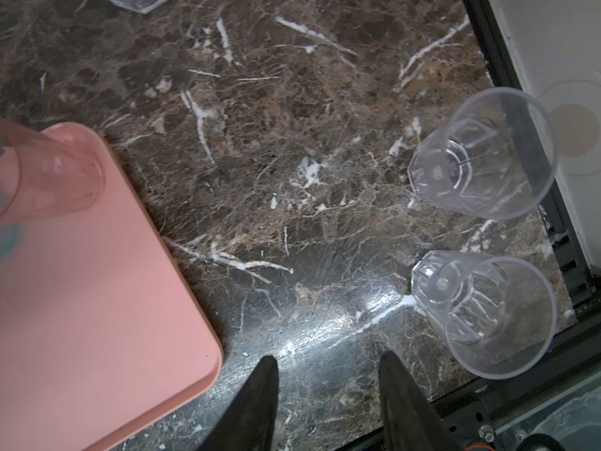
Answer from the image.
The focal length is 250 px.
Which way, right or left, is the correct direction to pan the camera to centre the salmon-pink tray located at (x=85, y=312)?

left

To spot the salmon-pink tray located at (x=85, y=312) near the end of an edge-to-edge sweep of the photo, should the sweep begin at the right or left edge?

right

